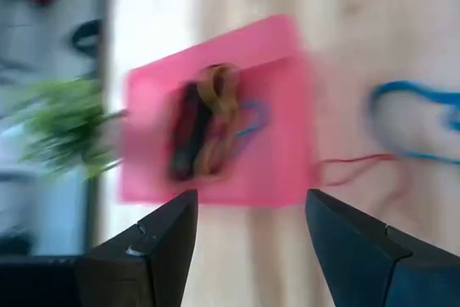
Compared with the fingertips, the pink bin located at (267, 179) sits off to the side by 30 millimeters to the right.
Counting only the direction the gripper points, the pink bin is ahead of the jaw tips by 195 millimeters.
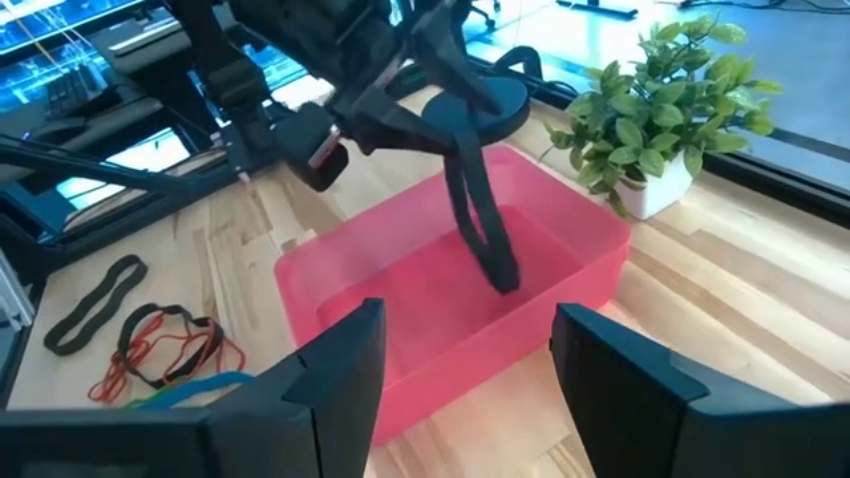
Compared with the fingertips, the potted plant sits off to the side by 150 millimeters to the right.
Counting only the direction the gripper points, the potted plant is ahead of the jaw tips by 223 millimeters.
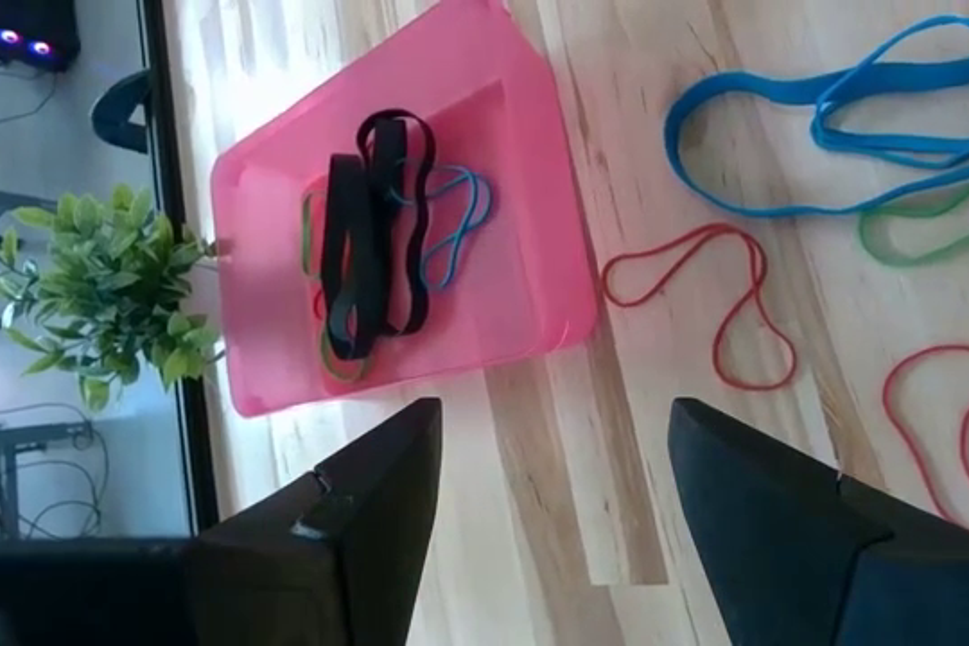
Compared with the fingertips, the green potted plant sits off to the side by 289 millimeters to the left.
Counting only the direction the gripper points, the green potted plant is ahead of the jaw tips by 269 millimeters.
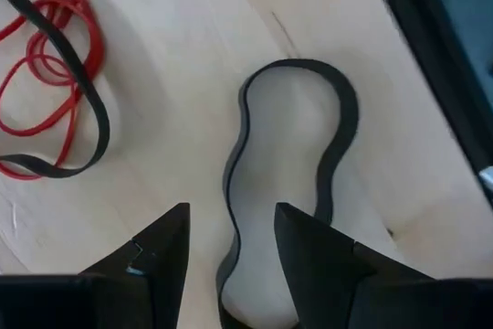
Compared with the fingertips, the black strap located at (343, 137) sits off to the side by 53 millimeters to the right.
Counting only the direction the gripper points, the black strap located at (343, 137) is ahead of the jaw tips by 41 millimeters.
